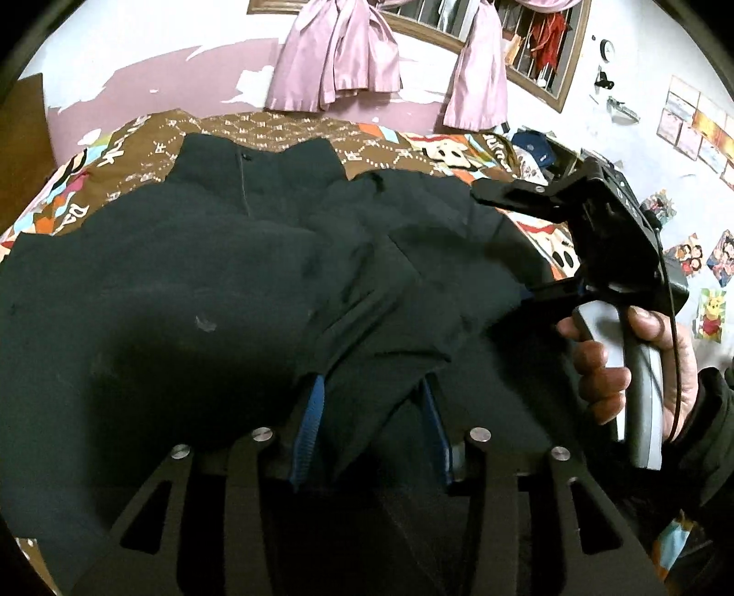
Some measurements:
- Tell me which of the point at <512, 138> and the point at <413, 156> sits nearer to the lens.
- the point at <413, 156>
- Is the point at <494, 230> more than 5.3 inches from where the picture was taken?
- yes
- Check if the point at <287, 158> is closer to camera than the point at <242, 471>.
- no
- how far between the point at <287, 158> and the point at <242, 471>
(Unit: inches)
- 12.9 inches
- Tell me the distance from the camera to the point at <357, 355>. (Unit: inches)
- 5.8 inches
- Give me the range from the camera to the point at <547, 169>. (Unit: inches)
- 42.2 inches
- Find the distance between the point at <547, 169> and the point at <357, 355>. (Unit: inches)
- 58.2 inches
